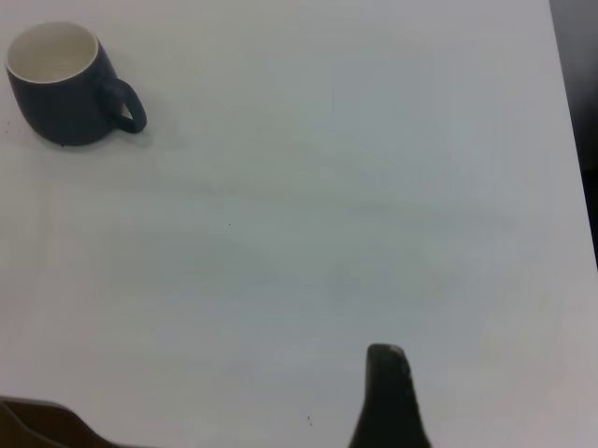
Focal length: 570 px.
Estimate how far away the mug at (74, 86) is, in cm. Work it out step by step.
True size ~ 9.7 cm
Endpoints: (26, 120), (110, 62)
Apparent size = sqrt((110 - 26)**2 + (120 - 62)**2) = 102 px
Depth = focal length * true size / apparent size = 570 * 9.7 / 102 = 54.2 cm
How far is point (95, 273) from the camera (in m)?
0.500
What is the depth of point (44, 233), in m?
0.517
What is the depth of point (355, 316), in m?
0.490
